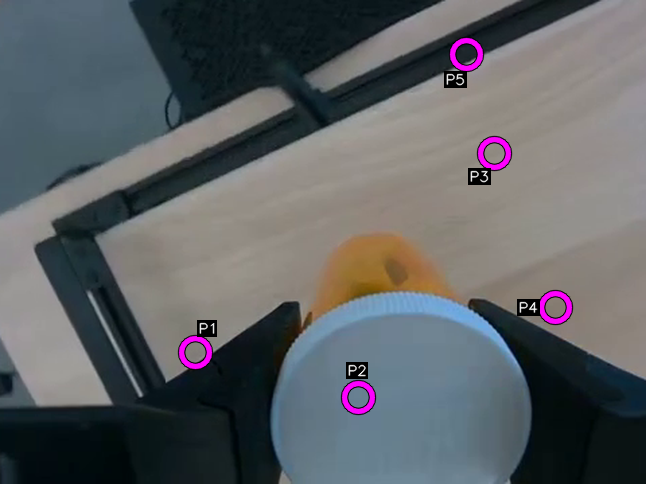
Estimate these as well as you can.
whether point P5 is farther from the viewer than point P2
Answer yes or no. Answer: Yes
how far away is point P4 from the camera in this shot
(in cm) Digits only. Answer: 18.4
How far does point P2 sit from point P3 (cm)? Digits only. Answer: 13.9
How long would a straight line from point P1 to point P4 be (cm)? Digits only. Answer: 16.3
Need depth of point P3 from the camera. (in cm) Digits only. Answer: 17.9
